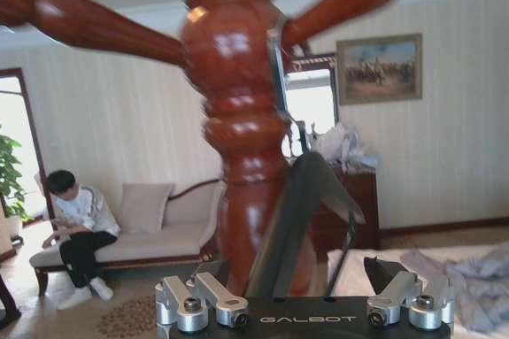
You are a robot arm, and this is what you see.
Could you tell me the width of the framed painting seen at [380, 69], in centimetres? Around 81.8 cm across.
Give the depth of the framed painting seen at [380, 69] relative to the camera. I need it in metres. It's 3.363 m away.
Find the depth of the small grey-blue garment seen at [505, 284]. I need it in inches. The small grey-blue garment seen at [505, 284] sits about 44.8 in away.
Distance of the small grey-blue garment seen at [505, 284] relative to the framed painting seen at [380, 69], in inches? The distance is about 105.1 in.
